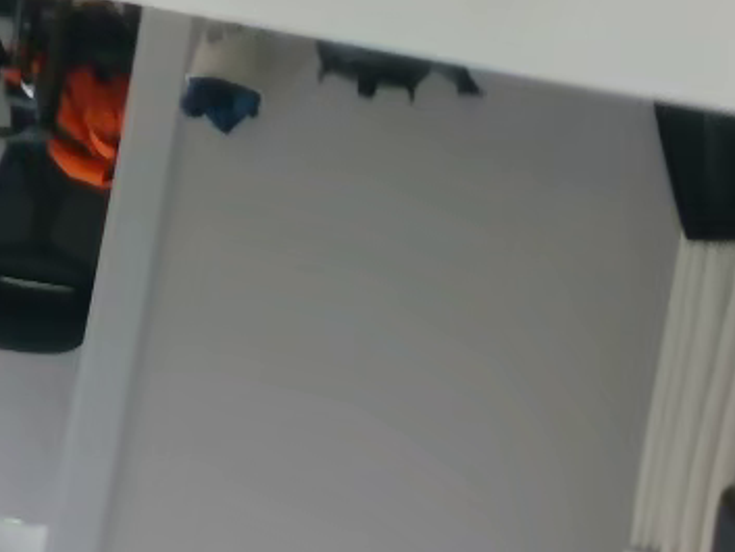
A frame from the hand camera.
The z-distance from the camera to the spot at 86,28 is 141.8 in.
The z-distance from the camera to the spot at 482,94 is 63.4 in.
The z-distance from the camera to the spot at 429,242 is 63.9 in.
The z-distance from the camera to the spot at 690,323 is 55.9 in.
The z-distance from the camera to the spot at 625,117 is 62.2 in.
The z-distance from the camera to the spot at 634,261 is 62.3 in.
